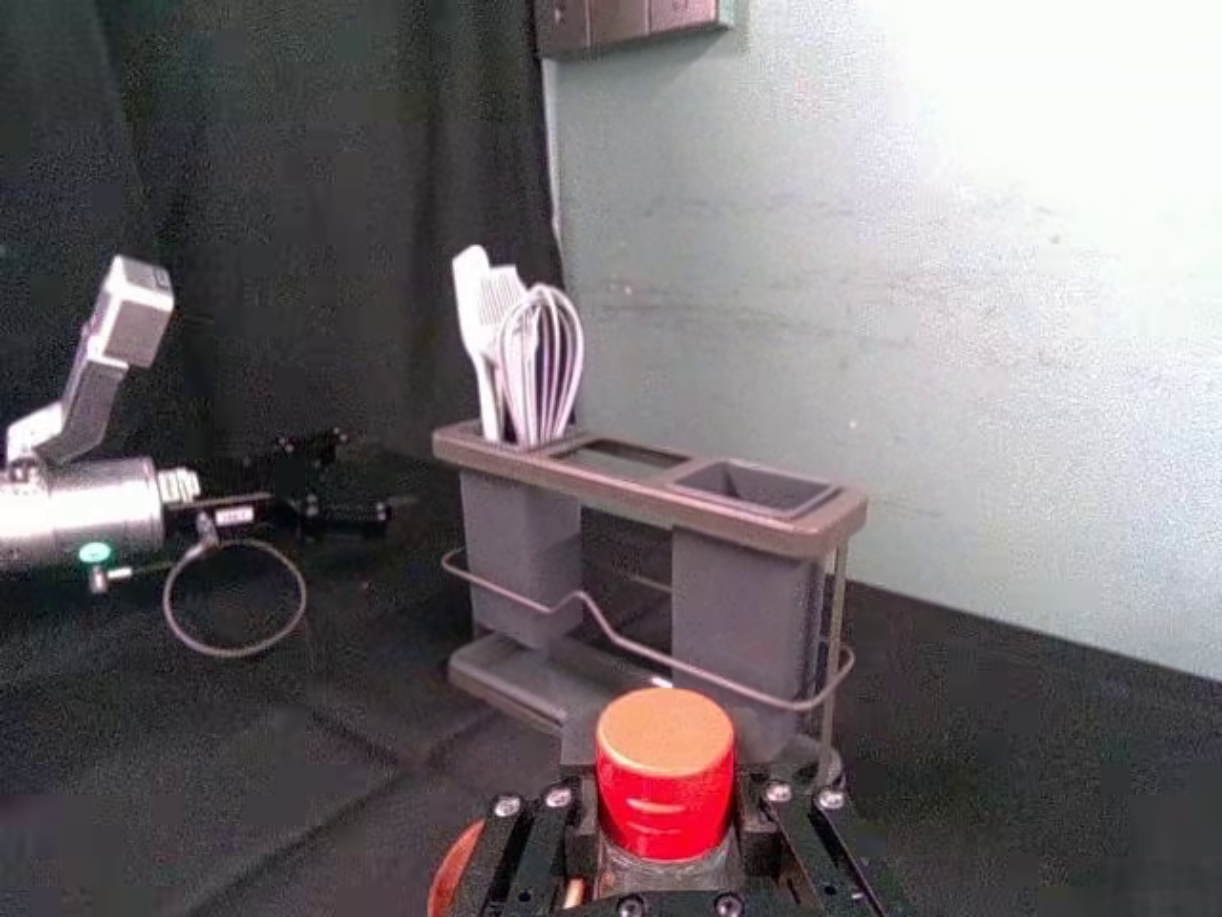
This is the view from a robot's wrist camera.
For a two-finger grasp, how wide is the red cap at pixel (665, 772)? Approximately 2.4 cm.
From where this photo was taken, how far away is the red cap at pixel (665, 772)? Approximately 12.1 cm.
